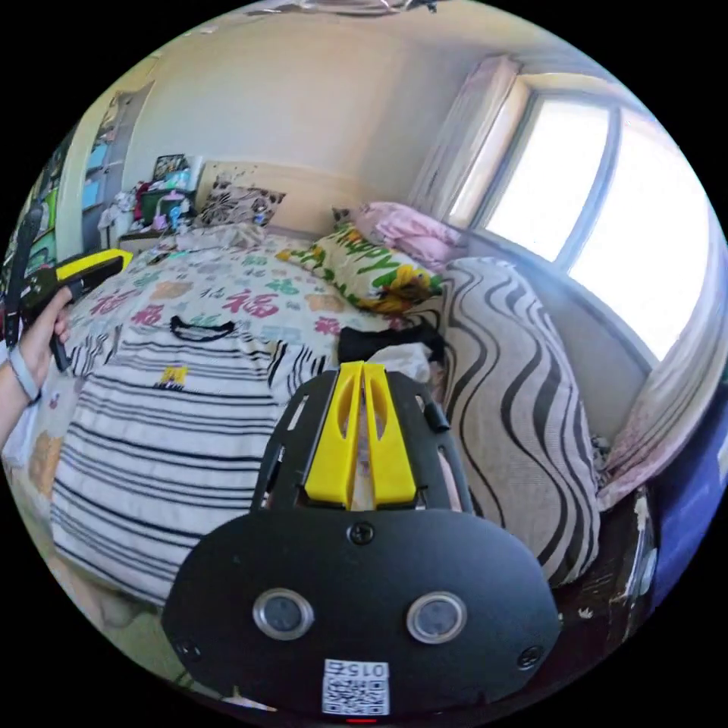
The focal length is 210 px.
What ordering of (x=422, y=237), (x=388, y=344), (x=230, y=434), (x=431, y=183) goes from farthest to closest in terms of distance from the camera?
(x=431, y=183) → (x=422, y=237) → (x=388, y=344) → (x=230, y=434)

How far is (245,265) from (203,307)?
485mm

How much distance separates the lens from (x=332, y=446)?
7.3 centimetres

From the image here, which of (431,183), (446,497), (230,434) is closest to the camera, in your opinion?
(446,497)

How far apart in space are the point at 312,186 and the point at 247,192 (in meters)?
0.572

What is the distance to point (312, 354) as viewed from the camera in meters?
0.651

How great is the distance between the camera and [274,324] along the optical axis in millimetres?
702

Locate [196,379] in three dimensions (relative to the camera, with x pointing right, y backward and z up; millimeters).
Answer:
(-424, -448, -26)

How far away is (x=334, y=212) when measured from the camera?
154.0 centimetres

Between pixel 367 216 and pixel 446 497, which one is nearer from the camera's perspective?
pixel 446 497

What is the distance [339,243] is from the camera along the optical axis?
1.184m

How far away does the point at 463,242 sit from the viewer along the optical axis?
1049 millimetres

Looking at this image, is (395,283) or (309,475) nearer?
(309,475)

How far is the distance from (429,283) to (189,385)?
40.82 inches

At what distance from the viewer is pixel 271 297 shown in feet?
2.708

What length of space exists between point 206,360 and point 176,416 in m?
0.190

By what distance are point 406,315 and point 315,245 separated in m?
0.836

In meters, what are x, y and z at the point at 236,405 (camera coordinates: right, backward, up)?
(-0.296, -0.452, -0.085)

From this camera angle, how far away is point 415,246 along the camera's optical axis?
0.986 meters

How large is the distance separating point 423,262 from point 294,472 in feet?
3.816

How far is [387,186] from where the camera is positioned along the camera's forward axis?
1539 millimetres

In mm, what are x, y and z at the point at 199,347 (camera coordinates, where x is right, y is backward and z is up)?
(-481, -521, 65)

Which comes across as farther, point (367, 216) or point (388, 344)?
point (367, 216)
